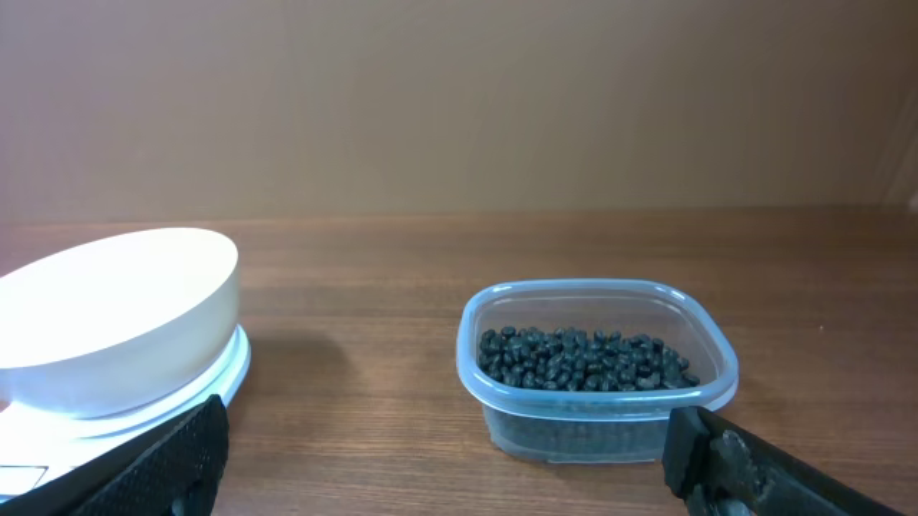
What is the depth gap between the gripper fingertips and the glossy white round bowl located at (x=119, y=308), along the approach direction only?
Looks like 248 millimetres.
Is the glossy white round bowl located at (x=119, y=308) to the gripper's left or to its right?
Left.
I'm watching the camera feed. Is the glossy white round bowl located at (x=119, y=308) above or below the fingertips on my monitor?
In the photo, the glossy white round bowl located at (x=119, y=308) is above the fingertips.
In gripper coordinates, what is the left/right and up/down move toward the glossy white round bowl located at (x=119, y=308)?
You'd move 272 millimetres to the left and 122 millimetres down.
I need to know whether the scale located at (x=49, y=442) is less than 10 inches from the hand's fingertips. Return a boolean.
False
